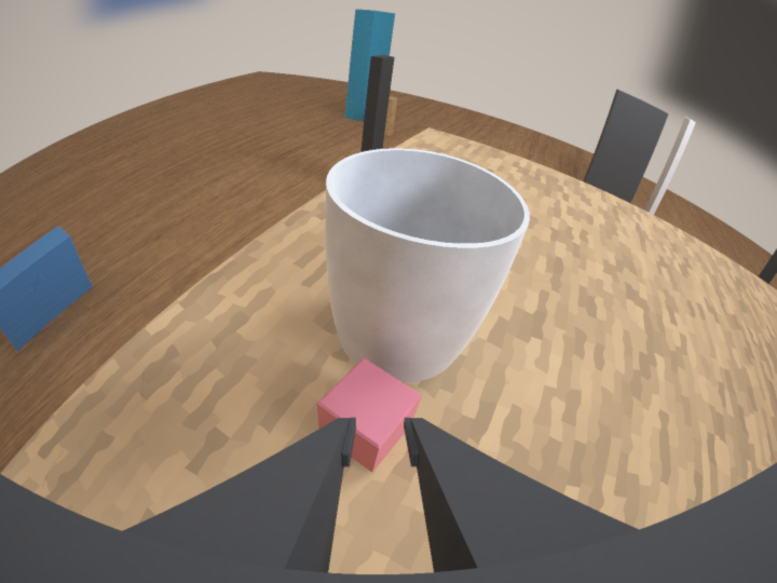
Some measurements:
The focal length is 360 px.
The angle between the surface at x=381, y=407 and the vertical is 90°.
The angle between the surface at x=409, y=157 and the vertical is 1°.
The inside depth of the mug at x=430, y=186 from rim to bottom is 9.8 centimeters.
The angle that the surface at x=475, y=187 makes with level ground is 90°.
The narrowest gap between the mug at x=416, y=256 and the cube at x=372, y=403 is 0.8 centimeters.
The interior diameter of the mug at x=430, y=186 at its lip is 9.4 centimeters.
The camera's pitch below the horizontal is 42°.
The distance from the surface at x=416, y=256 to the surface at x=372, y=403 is 6.9 centimeters.
